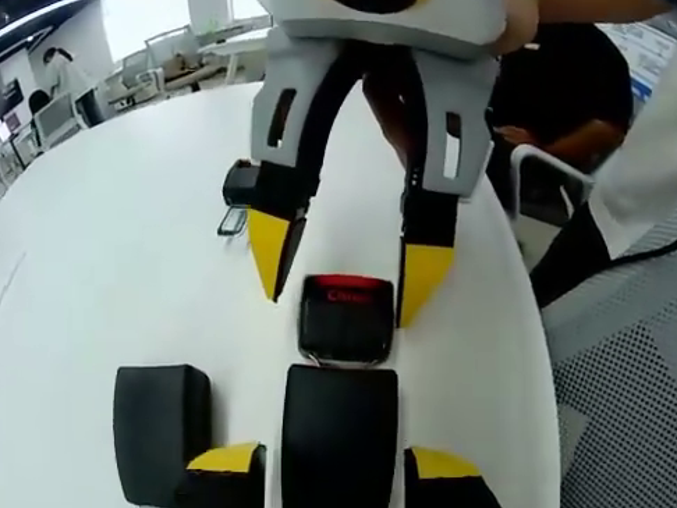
What's the camera's distance to the surface at (98, 280), in centimetres?
18.7
Which of these is closer to the viewer: the surface at (184, 221) or the surface at (552, 465)?
surface at (552, 465)
The surface at (357, 181) and the surface at (304, 337): which of them is farther from the lens?
surface at (357, 181)
Tell me the distance between the camera and the surface at (394, 247). (in centimetres)
21.5
What's the camera's distance to the surface at (517, 277), in centimetres?
20.4
